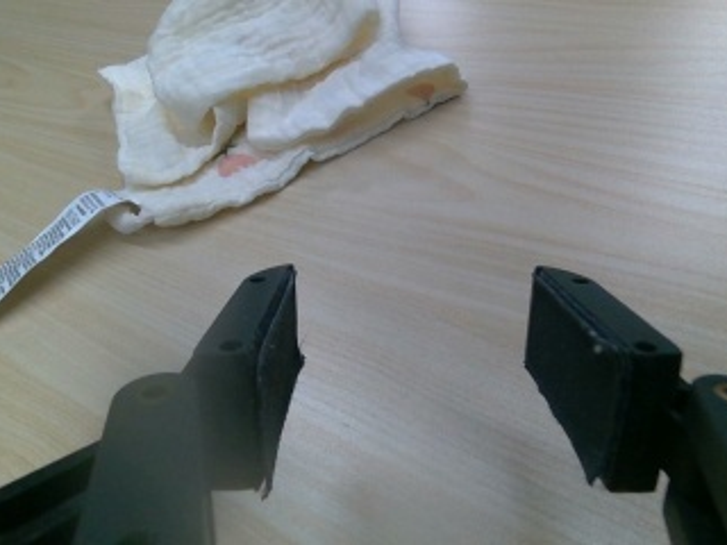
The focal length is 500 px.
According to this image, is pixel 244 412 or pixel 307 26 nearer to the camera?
pixel 244 412

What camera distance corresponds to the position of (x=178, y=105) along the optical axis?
0.733ft

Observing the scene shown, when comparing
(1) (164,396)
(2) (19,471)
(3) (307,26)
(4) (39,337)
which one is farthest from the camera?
(3) (307,26)

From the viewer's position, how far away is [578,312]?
0.080 meters

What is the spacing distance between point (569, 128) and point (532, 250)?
0.235ft

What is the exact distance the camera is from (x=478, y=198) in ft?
0.611

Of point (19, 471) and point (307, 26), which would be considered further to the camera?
point (307, 26)

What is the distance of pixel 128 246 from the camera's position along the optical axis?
0.199m

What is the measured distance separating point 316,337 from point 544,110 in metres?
0.143

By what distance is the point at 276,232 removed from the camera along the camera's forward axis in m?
0.191

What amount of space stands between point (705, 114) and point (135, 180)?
243 mm

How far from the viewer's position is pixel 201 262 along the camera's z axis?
18.7 cm

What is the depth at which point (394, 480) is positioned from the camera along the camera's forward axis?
125 mm

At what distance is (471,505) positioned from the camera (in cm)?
11.8

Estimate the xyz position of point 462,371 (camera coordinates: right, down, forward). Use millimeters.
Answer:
(28, 28, 141)

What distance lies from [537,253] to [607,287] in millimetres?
24

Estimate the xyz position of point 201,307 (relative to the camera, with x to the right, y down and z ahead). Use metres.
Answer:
(-0.057, 0.012, 0.173)
